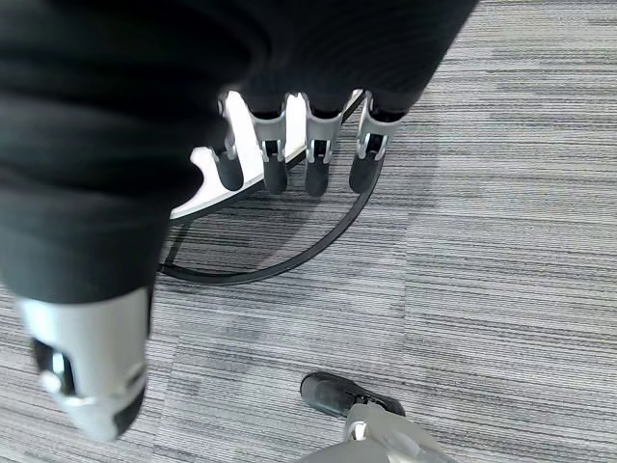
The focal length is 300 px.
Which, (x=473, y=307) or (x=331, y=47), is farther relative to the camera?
(x=473, y=307)

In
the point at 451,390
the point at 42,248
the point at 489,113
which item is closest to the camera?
the point at 42,248

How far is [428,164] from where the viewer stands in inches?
24.91

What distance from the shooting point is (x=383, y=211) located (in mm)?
624

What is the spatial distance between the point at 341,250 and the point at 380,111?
51.2 centimetres

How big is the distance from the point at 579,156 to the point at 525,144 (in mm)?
98

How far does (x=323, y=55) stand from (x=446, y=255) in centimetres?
59.0

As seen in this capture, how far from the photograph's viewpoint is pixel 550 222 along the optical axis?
0.568 metres

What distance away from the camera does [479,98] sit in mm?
650

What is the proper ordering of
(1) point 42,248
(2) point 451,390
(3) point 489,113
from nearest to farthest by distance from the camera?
(1) point 42,248
(2) point 451,390
(3) point 489,113

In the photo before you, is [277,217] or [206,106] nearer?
[206,106]

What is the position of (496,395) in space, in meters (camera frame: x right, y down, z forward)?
(0.346, 0.257, 0.523)

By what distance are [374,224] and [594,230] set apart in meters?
0.391

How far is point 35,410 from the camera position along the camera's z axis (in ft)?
2.123

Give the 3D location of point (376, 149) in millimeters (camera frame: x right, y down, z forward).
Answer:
(40, -47, 148)

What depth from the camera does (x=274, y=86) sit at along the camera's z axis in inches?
3.53

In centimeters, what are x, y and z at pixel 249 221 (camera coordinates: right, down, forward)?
(-10.0, -5.6, 67.8)

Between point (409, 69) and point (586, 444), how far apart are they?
0.710m

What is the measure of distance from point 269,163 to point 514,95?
70.7 centimetres

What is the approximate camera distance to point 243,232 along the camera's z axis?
0.674 m

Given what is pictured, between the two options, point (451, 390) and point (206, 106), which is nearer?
point (206, 106)

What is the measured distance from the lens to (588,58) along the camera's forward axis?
2.063ft

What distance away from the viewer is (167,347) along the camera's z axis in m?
0.638
